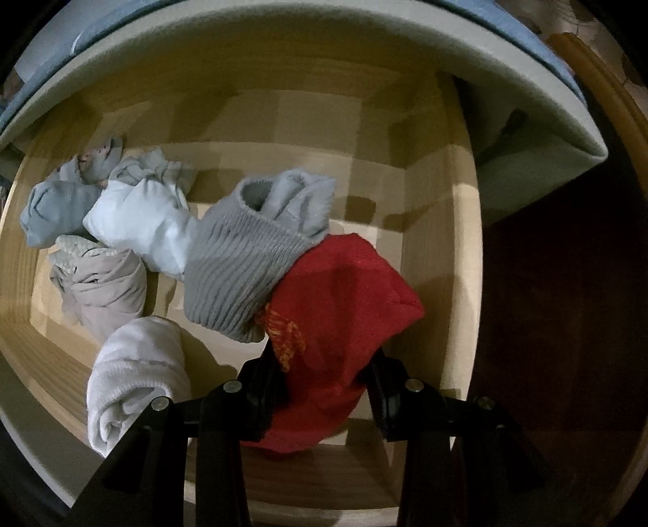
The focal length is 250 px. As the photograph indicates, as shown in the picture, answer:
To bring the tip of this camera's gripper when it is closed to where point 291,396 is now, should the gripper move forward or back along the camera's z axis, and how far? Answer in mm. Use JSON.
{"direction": "back", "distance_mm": 38}

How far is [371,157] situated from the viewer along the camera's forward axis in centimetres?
19.3

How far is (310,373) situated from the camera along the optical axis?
8.9 centimetres

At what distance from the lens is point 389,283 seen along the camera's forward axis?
0.09 metres

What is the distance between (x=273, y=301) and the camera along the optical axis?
9.1 centimetres

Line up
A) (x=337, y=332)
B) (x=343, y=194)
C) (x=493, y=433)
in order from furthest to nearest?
1. (x=343, y=194)
2. (x=337, y=332)
3. (x=493, y=433)

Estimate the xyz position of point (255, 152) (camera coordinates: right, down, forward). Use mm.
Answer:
(-56, -106, 191)

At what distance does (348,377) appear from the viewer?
0.289ft

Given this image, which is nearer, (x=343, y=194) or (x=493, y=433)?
(x=493, y=433)

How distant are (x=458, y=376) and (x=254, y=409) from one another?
0.08 metres

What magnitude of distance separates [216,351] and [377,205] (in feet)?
0.55

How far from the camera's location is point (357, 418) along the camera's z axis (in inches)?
6.57

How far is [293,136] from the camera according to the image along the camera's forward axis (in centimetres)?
19.3

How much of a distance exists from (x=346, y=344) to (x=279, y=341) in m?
0.03

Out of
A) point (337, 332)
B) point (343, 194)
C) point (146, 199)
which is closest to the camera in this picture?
point (337, 332)

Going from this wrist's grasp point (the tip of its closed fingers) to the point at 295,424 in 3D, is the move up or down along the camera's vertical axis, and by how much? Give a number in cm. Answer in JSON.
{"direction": "down", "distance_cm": 2.7}

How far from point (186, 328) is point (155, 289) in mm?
44

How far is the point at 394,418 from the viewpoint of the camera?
0.07m

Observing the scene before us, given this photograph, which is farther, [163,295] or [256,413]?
[163,295]

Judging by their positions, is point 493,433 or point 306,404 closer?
point 493,433

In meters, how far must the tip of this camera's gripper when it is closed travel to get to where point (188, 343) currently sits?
0.11

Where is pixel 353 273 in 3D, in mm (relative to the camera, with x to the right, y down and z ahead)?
(12, -1, 92)

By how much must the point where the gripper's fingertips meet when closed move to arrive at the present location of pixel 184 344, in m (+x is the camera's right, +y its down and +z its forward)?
(-0.108, 0.016, 0.040)

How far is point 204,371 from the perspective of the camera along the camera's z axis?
0.550 feet

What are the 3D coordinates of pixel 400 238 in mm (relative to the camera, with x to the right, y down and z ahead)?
(61, -30, 185)
